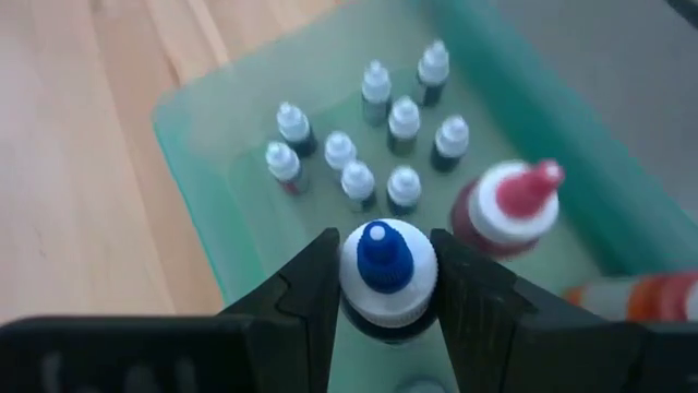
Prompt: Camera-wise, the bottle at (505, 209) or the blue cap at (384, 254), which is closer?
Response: The blue cap is nearer the lens.

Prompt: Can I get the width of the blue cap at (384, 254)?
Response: It measures about 1.3 centimeters.

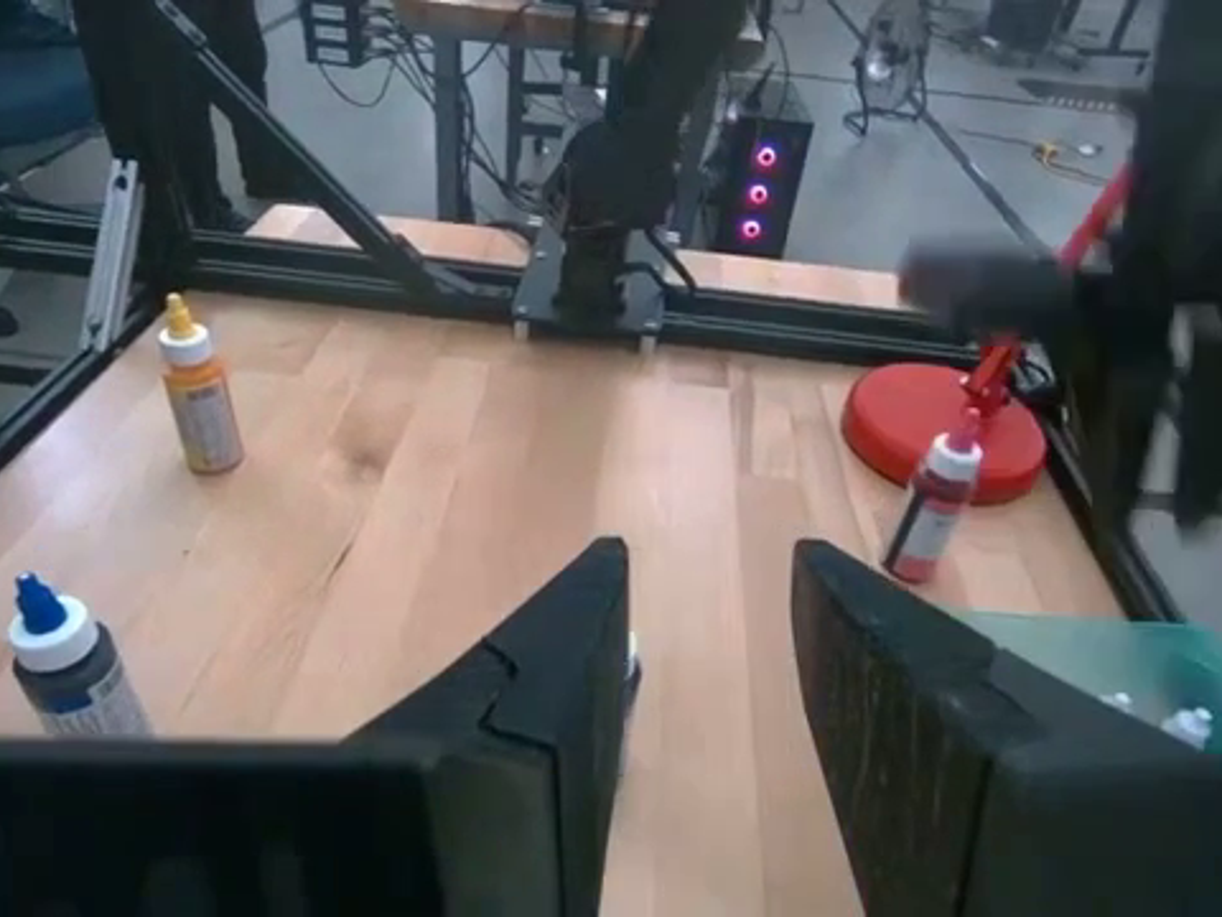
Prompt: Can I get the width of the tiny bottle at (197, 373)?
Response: It measures about 3.5 centimeters.

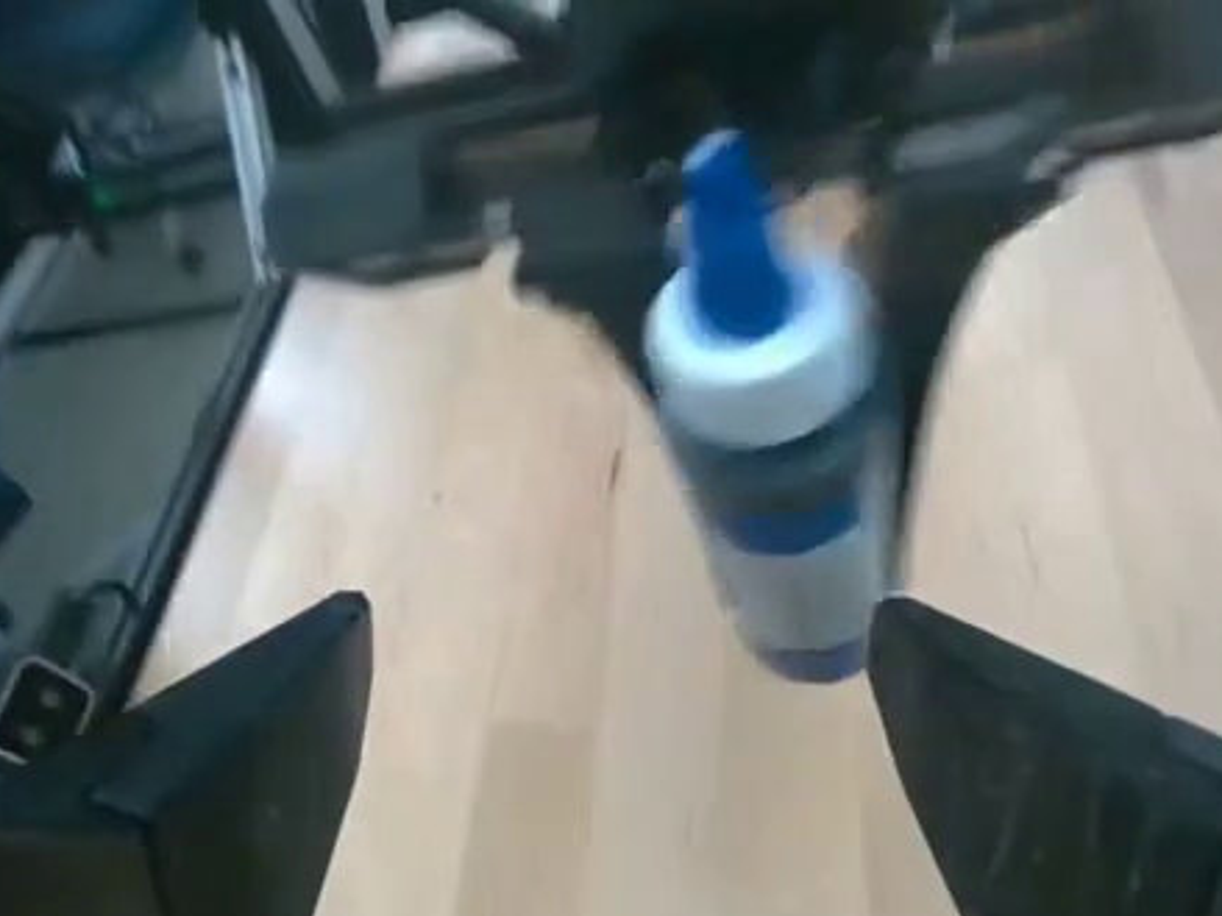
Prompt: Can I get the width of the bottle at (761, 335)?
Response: It measures about 3.2 centimeters.

